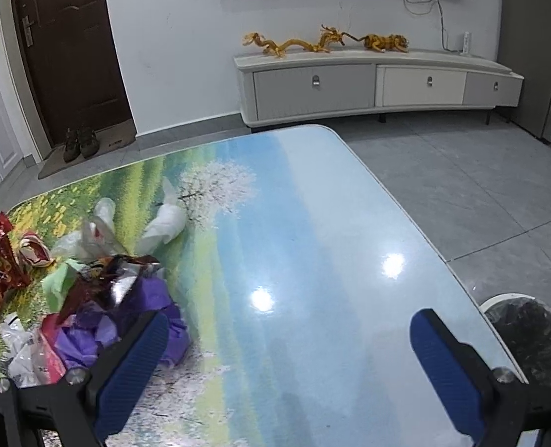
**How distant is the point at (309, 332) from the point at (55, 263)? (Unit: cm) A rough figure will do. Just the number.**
29

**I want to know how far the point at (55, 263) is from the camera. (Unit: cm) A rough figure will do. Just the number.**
28

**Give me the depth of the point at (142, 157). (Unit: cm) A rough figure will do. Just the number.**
150

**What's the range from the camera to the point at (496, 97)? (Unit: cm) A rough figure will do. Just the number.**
142

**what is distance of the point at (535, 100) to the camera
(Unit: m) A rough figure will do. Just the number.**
1.32

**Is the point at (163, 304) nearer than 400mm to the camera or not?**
Yes.

